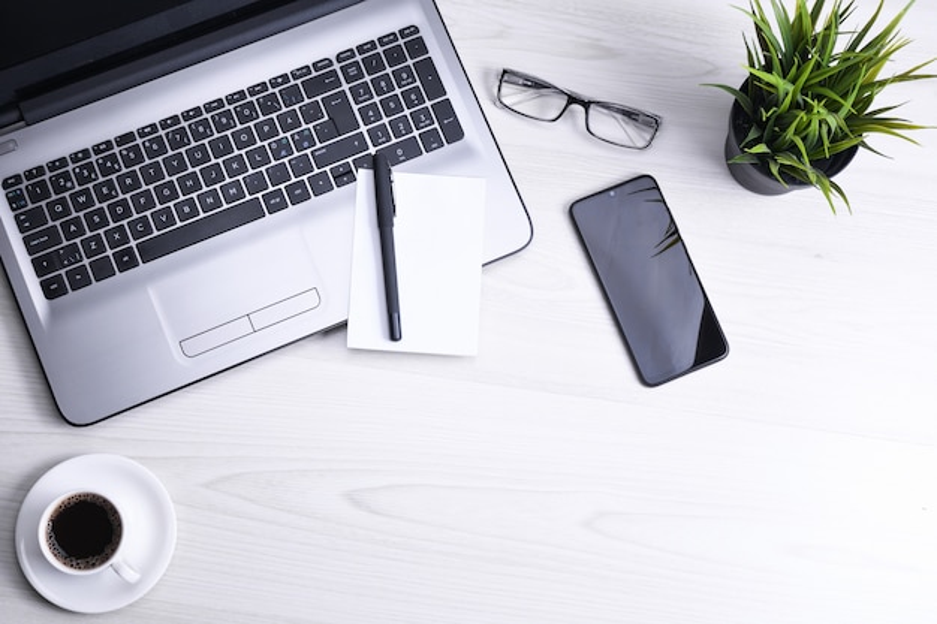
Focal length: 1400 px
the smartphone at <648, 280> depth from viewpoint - 110.5 centimeters
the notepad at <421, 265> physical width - 10.1 centimeters
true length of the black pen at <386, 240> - 14.3 centimeters
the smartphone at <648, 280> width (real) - 7.3 centimeters
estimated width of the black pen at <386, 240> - 0.9 centimeters
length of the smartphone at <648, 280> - 15.8 centimeters
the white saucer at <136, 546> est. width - 12.2 centimeters
